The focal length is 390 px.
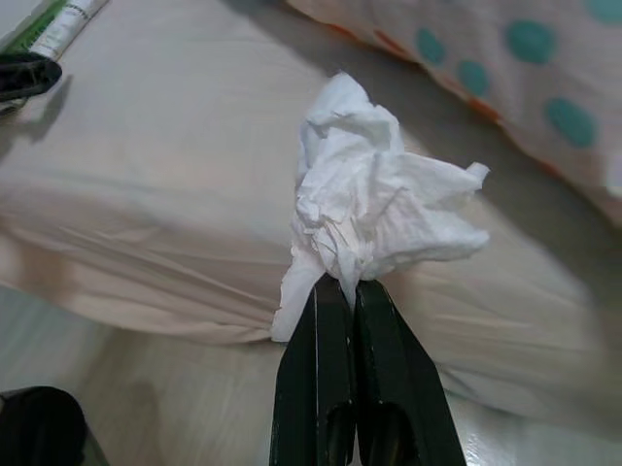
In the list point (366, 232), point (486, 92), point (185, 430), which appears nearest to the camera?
point (366, 232)

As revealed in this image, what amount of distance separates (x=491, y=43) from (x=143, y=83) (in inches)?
9.75

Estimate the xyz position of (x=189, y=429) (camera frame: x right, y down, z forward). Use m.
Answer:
(-0.179, 0.294, 0.589)

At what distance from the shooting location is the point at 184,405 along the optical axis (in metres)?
0.61

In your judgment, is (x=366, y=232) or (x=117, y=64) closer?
(x=366, y=232)

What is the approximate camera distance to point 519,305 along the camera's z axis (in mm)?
190

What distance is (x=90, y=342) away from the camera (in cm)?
75.1

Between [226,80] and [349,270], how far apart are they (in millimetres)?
224

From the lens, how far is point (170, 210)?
24.9 cm

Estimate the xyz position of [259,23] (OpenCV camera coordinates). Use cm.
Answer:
(-3.8, -15.5, 29.8)

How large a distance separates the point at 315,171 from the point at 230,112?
172 mm

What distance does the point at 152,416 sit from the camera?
24.12 inches

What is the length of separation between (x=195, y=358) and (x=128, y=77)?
468mm

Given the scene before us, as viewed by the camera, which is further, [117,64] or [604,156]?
[117,64]

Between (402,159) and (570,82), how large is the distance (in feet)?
0.22

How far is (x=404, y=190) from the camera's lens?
0.325ft

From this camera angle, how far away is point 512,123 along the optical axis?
0.514ft

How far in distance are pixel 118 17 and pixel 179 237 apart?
0.21 m

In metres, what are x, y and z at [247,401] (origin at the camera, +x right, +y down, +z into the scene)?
(-0.093, 0.252, 0.588)

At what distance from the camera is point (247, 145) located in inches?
9.72

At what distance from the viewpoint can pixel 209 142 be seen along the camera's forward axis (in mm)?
252

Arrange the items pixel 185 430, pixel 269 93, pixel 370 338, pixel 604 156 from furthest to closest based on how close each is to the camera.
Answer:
pixel 185 430 > pixel 269 93 > pixel 604 156 > pixel 370 338

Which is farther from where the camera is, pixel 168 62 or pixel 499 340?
pixel 168 62
